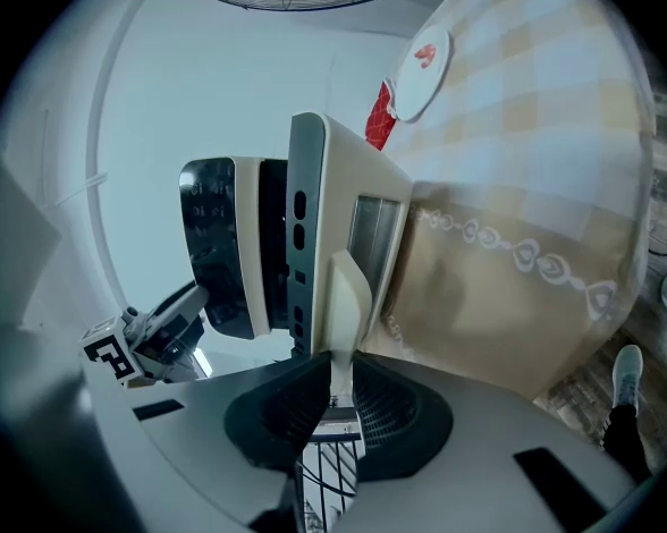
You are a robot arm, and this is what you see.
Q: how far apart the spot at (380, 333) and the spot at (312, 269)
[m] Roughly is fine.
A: 0.22
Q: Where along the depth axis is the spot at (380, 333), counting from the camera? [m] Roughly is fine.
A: 0.27
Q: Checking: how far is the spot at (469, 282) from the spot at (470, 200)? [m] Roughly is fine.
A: 0.07
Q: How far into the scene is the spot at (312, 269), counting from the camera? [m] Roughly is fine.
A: 0.09
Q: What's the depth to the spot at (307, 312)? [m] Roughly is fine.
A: 0.10
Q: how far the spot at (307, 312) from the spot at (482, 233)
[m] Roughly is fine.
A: 0.13
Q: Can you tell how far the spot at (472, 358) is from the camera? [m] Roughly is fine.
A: 0.09
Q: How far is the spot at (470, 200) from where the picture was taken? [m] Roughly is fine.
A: 0.11
